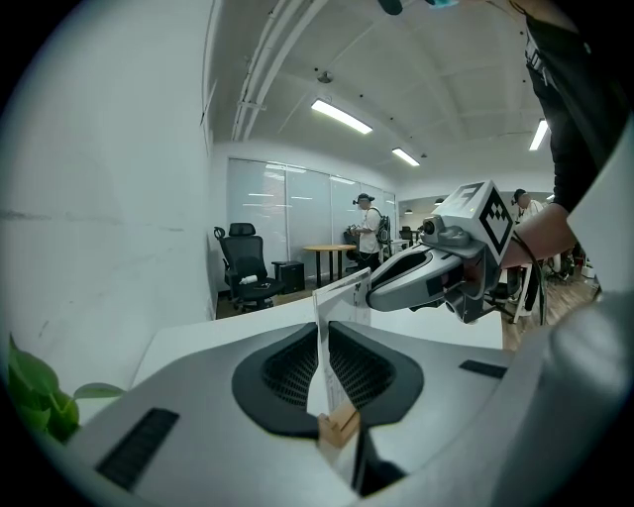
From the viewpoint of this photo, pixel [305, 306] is 54.2 cm away.
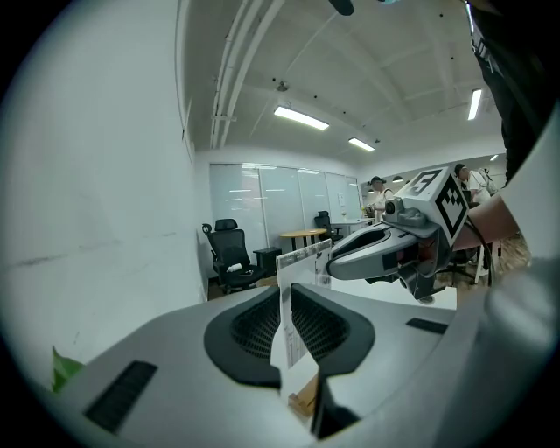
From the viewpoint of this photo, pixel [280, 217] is 303.4 cm away.
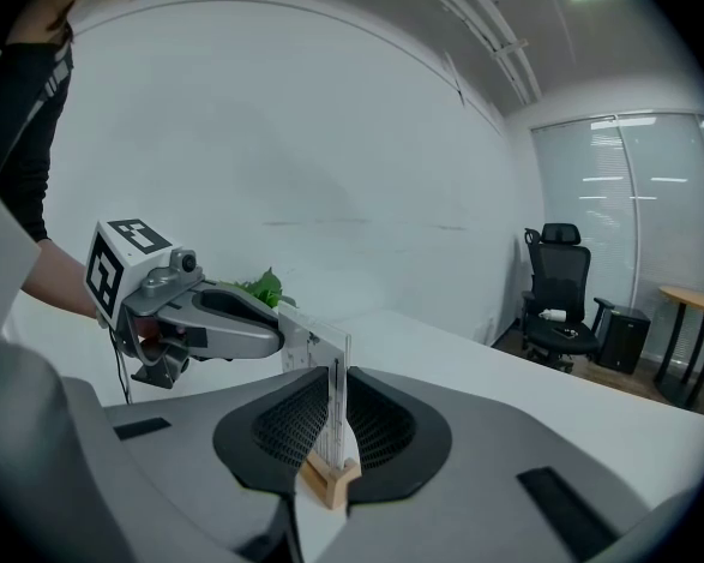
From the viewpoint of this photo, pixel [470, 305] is 104.4 cm away.
